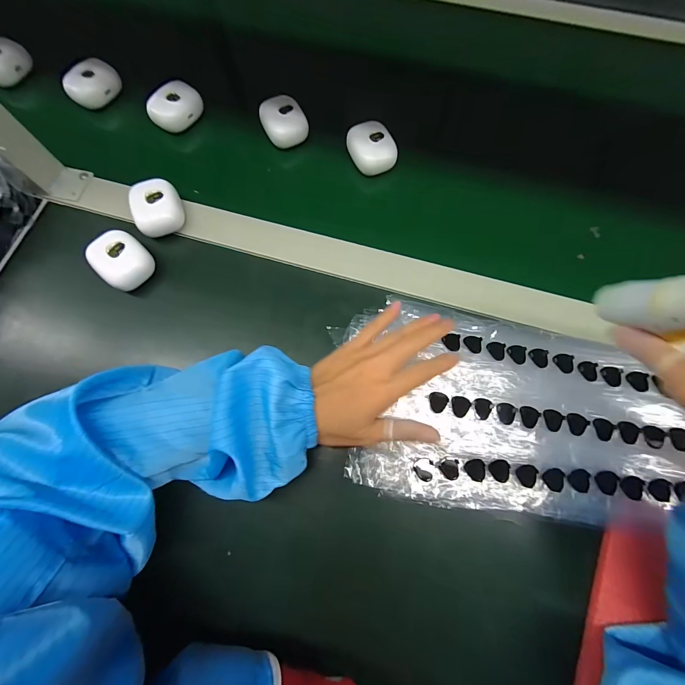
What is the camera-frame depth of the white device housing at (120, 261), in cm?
31.2
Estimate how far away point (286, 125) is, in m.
0.355
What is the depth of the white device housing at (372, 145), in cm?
35.5
